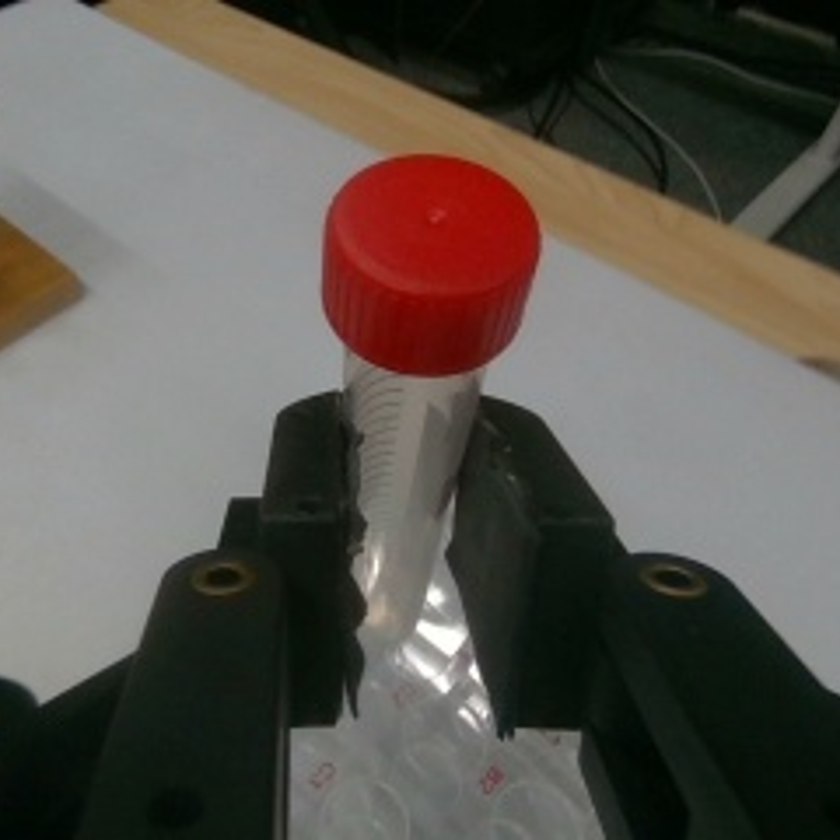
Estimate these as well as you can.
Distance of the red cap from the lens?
0.058 m
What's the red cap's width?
0.015 m
